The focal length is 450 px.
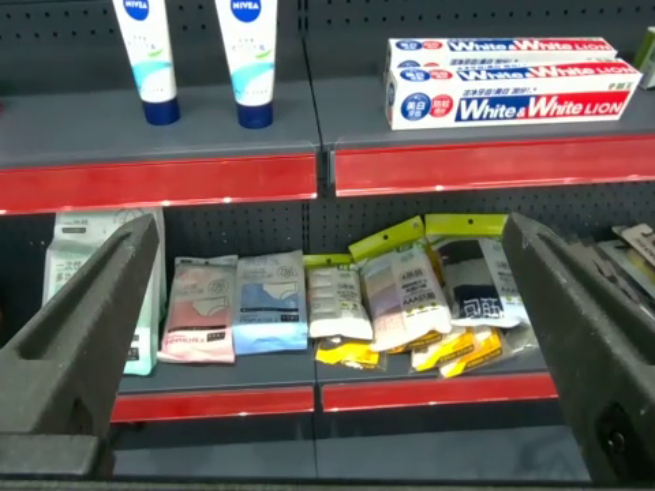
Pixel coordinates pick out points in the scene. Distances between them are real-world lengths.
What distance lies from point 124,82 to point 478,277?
56.2 cm

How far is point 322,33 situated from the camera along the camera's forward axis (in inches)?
24.65

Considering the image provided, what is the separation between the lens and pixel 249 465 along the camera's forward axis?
0.969 metres

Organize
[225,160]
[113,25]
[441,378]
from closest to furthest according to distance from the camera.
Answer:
[225,160]
[113,25]
[441,378]

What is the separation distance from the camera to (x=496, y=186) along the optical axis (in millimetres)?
429

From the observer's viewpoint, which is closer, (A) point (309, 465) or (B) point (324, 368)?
(B) point (324, 368)

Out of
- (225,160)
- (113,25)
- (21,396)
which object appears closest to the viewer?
(21,396)

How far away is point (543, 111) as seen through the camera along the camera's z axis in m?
0.428

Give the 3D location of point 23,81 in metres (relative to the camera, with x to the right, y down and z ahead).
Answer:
(-0.353, -0.192, 0.508)

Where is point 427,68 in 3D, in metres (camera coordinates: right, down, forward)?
(0.088, -0.158, 0.416)

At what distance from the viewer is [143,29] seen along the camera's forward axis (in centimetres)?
37.7

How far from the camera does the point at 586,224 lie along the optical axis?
91.0 cm

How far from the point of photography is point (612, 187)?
2.829 ft

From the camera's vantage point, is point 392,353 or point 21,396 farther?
point 392,353

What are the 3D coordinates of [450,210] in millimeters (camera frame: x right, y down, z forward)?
(221, -63, 849)

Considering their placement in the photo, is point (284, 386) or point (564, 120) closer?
point (564, 120)

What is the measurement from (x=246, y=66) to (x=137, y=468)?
0.911 metres

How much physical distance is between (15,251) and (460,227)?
0.825 metres

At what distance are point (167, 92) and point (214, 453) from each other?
32.81 inches

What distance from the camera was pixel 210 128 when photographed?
426 mm

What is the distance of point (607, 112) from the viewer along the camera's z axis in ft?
1.446

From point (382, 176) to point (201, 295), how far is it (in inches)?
18.44

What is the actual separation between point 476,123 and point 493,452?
0.862 metres
